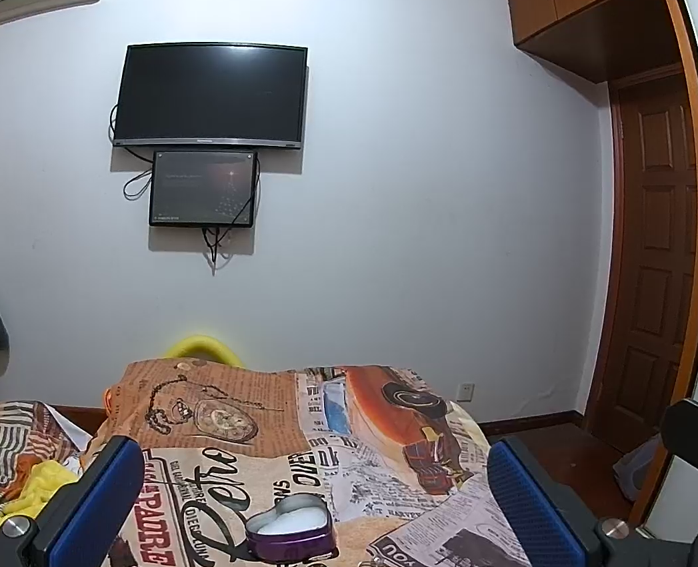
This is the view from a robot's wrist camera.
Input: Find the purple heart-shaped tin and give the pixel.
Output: (291, 530)
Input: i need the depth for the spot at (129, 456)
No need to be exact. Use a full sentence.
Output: Relative to the camera, the spot at (129, 456) sits at a depth of 0.1m.
